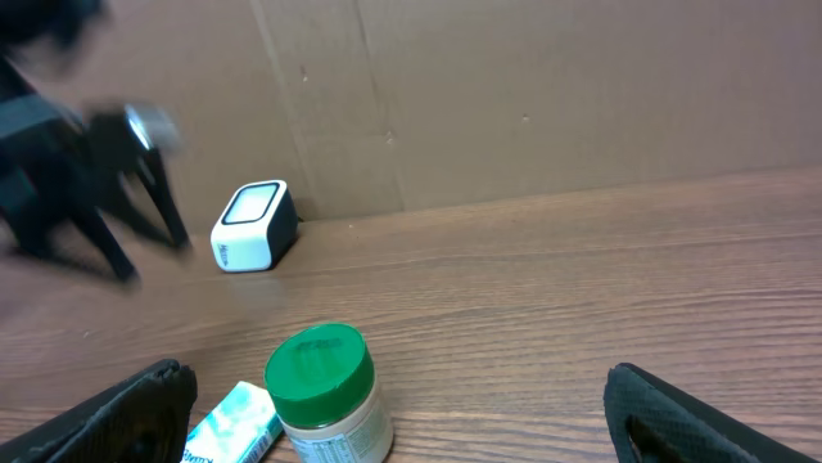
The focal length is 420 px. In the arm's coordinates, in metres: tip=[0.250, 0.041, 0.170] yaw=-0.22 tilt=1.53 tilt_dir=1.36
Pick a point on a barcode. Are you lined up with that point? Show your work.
Barcode: at (261, 444)
Where the gripper would land if lowered vertically: below the picture
Error right in the picture ≈ -0.138 m
Error up in the picture ≈ 0.121 m
Picture right, in the arm's axes = (cos(yaw), sin(yaw)) = (cos(-0.22), sin(-0.22)) = (0.976, -0.218)
Picture up, in the arm's axes = (-sin(yaw), cos(yaw)) = (0.218, 0.976)
Move = error right * picture right + error up * picture up = -0.138 * (0.976, -0.218) + 0.121 * (0.218, 0.976) = (-0.108, 0.148) m
New position = tip + move = (0.250, 0.041) + (-0.108, 0.148) = (0.142, 0.189) m
Length of the move = sqrt((-0.108)^2 + 0.148^2) = 0.183 m
Lined up (within 0.02 m)? 0.183 >= 0.02, so no
